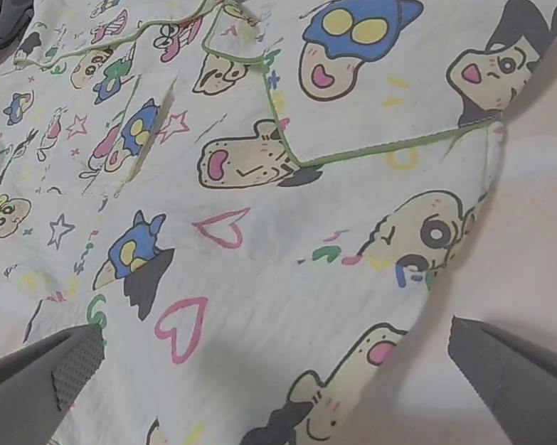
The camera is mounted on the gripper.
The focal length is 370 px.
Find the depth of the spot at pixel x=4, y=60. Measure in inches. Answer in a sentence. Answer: That's 19.5 inches.
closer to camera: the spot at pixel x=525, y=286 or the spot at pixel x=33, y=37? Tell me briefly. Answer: Looks like the spot at pixel x=525, y=286.
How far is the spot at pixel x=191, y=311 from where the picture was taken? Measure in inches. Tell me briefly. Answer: Looks like 4.9 inches.
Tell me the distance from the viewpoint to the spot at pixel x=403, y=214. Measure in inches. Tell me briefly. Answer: Close to 4.4 inches.
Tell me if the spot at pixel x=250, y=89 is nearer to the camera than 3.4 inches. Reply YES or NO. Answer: NO.
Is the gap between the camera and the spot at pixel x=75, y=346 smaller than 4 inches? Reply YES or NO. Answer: YES.
